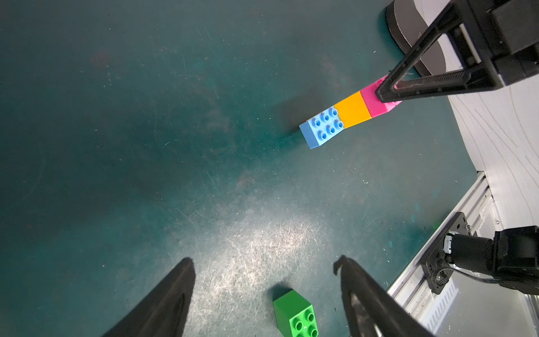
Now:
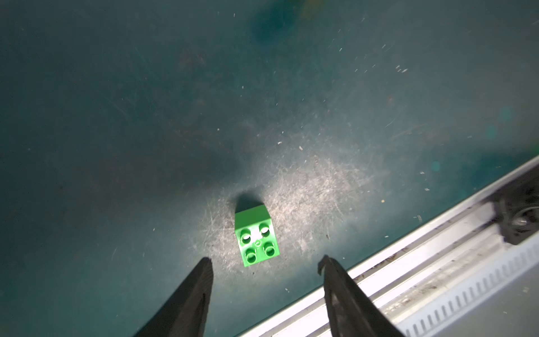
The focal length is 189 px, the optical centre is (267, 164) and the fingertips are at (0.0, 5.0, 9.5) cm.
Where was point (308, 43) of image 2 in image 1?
[316, 167]
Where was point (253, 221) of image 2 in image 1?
[299, 309]
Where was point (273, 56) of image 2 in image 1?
[297, 176]
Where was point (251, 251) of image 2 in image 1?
[301, 335]
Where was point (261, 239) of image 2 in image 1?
[308, 324]
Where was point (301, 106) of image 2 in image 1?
[314, 209]
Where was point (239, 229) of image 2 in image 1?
[291, 319]
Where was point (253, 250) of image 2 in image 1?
[302, 334]
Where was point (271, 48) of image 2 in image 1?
[295, 171]
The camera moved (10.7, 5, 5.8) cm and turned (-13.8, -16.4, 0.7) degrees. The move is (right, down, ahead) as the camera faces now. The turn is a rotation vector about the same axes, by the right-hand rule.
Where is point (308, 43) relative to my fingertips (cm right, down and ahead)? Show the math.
Match in image 1: (316, 167)
Lens distortion: small
With the camera's turn undone = (316, 167) rotated by (13.8, 16.4, -0.7) degrees = (383, 117)
Shift in x = 383 - 308 = 75 px
Pixels from centre = 383 - 267 = 116 px
Depth = (focal length * move right - pixels from centre * move ahead) / shift = (189 * 10.7 - 116 * 5.8) / 75 = (2022.3 - 672.8) / 75 = 1349.5 / 75 = 18.0 cm
Right of the camera: about 4.0 cm
Down from the camera: about -10.8 cm
From the fingertips = (right, down, depth) - fingertips = (4.0, -10.8, 18.0) - (0.0, 5.0, 9.5) = (4.0, -15.8, 8.5) cm
Between the fingers? no
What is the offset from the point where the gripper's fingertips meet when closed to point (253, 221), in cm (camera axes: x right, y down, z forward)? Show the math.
Match in image 1: (299, 309)
Lens distortion: small
With the camera's turn undone = (299, 309) rotated by (13.8, 16.4, -0.7) degrees = (352, 255)
Shift in x = 352 - 253 = 99 px
Pixels from centre = 352 - 267 = 85 px
Depth = (focal length * move right - pixels from centre * move ahead) / shift = (189 * 10.7 - 85 * 5.8) / 99 = (2022.3 - 493) / 99 = 1529.3 / 99 = 15.4 cm
Right of the camera: about -1.1 cm
Down from the camera: about 4.4 cm
From the fingertips = (right, down, depth) - fingertips = (-1.1, 4.4, 15.4) - (0.0, 5.0, 9.5) = (-1.1, -0.6, 5.9) cm
Between the fingers? no
